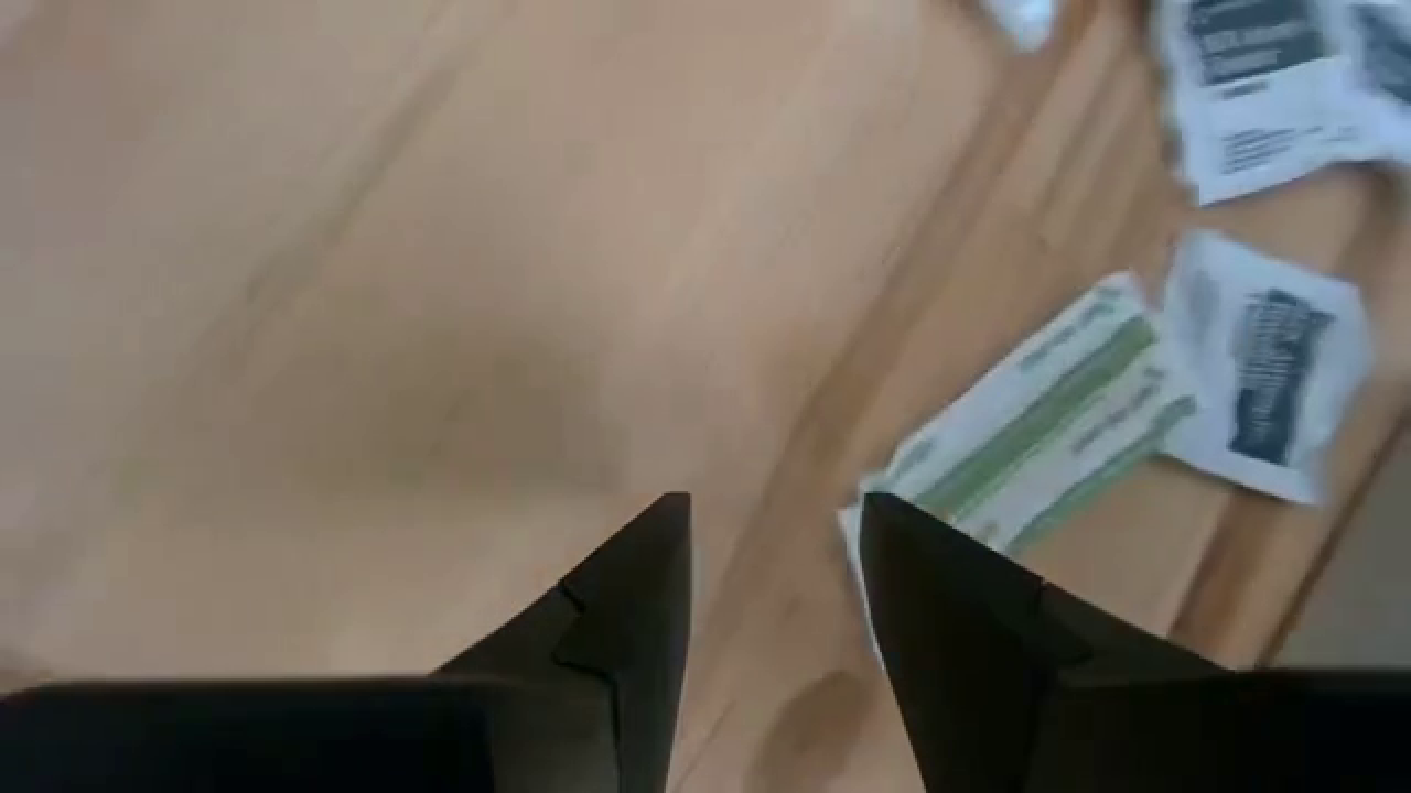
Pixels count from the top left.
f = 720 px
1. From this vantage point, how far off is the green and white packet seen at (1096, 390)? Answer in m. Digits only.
0.143
